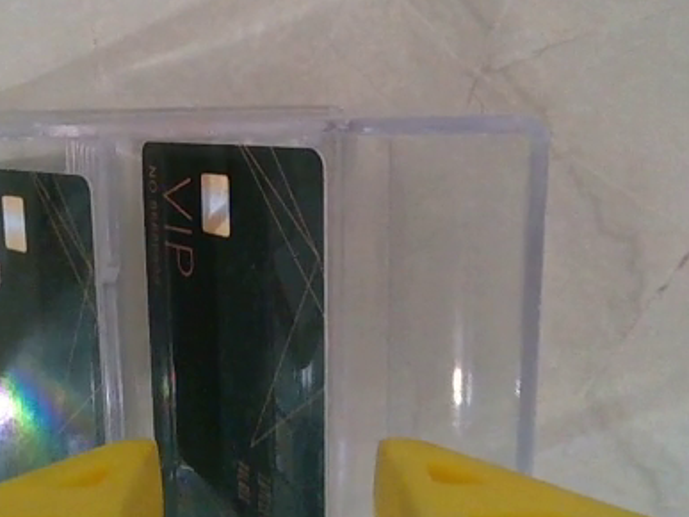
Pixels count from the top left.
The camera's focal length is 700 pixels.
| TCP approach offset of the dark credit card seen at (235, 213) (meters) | 0.038 |
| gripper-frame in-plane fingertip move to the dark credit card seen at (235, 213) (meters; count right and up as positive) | -0.005, 0.021 |
